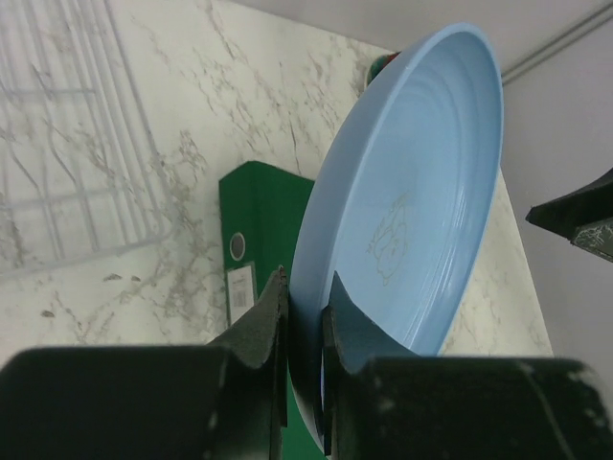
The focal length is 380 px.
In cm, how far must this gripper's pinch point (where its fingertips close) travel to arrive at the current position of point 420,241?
9.5

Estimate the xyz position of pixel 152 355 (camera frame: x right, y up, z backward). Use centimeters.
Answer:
(-1.4, -1.1, -3.4)

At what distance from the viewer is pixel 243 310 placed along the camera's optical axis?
0.39 m

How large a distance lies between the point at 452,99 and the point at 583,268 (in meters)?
0.74

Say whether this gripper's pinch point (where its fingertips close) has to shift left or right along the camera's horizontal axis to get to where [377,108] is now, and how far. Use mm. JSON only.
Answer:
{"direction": "right", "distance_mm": 21}

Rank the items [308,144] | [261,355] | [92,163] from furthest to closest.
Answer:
[308,144]
[92,163]
[261,355]

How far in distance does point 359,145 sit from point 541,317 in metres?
0.81

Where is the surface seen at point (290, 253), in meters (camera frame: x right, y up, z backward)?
(-0.023, -0.024, -0.408)

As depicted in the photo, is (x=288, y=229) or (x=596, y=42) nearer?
(x=288, y=229)

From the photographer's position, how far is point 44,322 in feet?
1.10

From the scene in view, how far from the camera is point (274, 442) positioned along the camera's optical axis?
0.08 m

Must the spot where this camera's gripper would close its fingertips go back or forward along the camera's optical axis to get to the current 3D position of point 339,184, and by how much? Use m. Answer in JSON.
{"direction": "back", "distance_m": 0.045}

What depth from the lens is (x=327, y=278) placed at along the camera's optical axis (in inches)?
4.09

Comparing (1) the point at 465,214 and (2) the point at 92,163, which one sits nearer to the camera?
(1) the point at 465,214

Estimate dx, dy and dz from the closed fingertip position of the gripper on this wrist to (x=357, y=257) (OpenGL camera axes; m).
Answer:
(0.022, 0.007, -0.020)

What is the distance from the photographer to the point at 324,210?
0.349 feet

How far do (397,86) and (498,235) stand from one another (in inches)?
28.38

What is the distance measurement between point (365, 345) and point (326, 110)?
0.55 m

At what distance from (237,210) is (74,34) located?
0.27 meters

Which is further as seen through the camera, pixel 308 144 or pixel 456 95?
pixel 308 144

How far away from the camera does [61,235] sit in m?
0.36

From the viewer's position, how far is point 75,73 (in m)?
0.41

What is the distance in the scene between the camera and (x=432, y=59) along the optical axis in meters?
0.15

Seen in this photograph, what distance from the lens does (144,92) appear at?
17.39 inches

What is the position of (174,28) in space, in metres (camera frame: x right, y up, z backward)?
(-0.179, 0.264, -0.485)

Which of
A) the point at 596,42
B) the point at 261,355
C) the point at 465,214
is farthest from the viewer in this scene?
the point at 596,42

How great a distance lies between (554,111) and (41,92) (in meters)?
0.89
